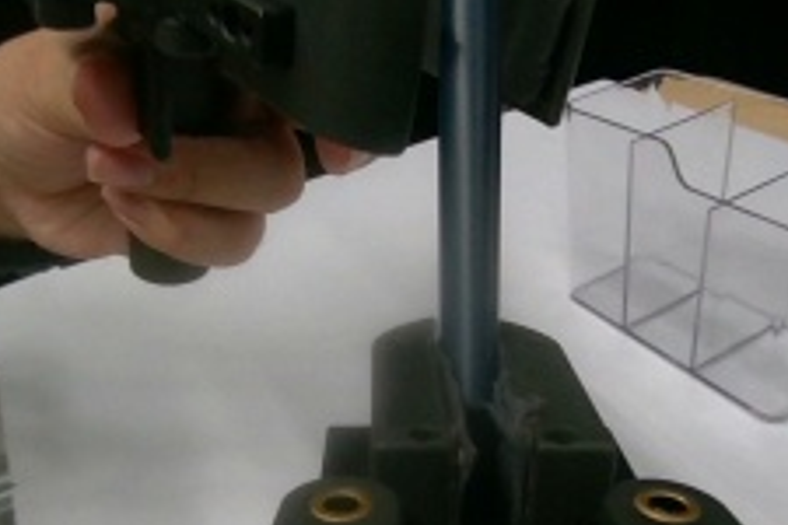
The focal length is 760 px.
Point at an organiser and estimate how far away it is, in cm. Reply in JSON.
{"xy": [688, 204], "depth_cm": 29.0}
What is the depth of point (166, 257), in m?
0.235
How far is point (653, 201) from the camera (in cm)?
30.6
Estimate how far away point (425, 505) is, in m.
0.077
